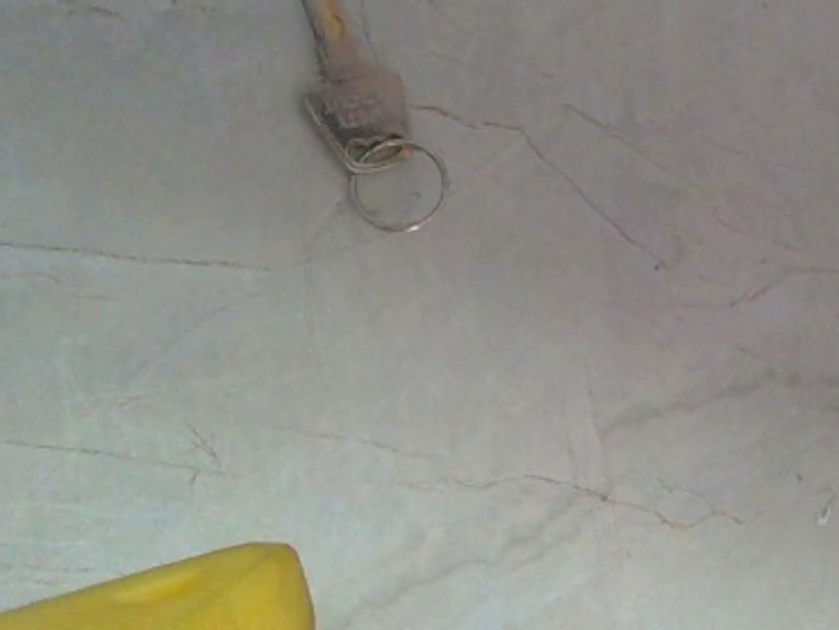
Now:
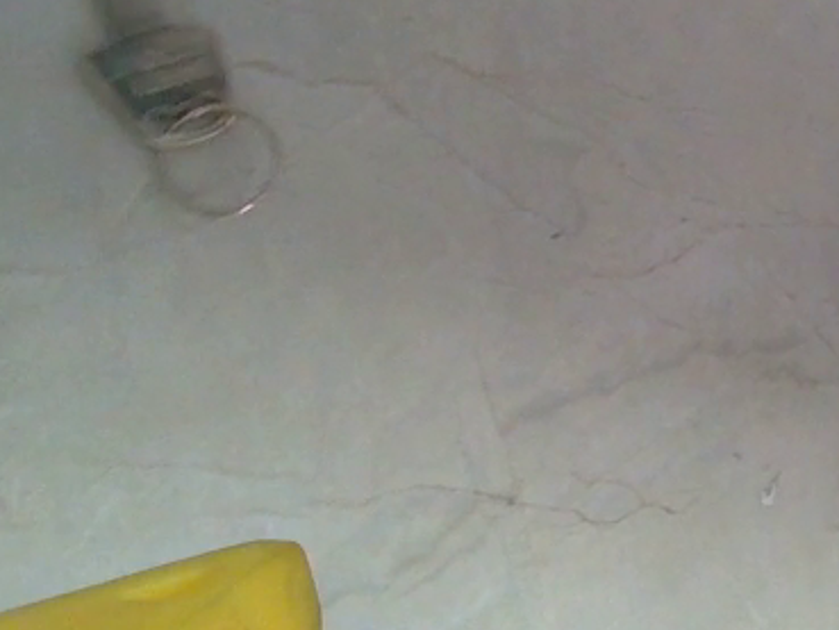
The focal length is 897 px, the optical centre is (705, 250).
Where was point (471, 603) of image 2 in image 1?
[566, 584]
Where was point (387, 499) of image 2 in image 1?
[505, 484]
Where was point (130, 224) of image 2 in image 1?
[326, 233]
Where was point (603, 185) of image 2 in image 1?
[699, 226]
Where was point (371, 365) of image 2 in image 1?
[500, 367]
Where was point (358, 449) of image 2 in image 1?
[484, 438]
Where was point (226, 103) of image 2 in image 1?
[406, 138]
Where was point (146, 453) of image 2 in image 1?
[322, 425]
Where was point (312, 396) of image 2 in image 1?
[452, 390]
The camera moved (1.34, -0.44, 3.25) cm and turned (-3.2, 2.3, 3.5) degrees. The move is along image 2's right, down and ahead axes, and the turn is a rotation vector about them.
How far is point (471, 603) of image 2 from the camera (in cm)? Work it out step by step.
Same point in image 1: (566, 584)
Lens distortion: small
Corrected for the turn = (566, 584) rotated by (3.2, -2.3, -3.5) degrees = (551, 539)
Shift in x = 551 - 471 = 80 px
Pixels from centre = 551 - 705 = -154 px
Depth = (focal length * move right - pixels from centre * move ahead) / shift = (897 * 1.34 - (-154) * 3.25) / 80 = (1201.98 - (-500.5)) / 80 = 1702.48 / 80 = 21.3 cm
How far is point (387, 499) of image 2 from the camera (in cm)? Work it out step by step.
Same point in image 1: (505, 484)
Lens distortion: small
Corrected for the turn = (505, 484) rotated by (3.2, -2.3, -3.5) degrees = (483, 446)
Shift in x = 483 - 387 = 96 px
Pixels from centre = 483 - 705 = -222 px
Depth = (focal length * move right - pixels from centre * move ahead) / shift = (897 * 1.34 - (-222) * 3.25) / 96 = (1201.98 - (-721.5)) / 96 = 1923.48 / 96 = 20.0 cm
